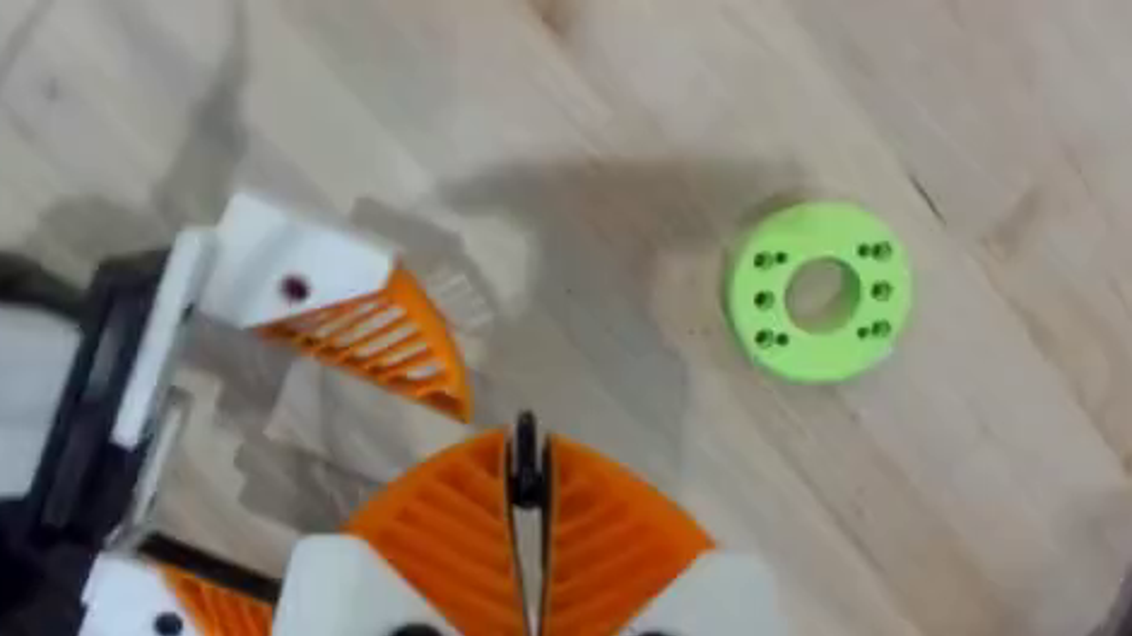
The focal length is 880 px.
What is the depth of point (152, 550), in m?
0.308
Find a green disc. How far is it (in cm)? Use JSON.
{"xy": [822, 230], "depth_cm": 42.6}
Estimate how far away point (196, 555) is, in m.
0.316
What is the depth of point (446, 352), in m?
0.285
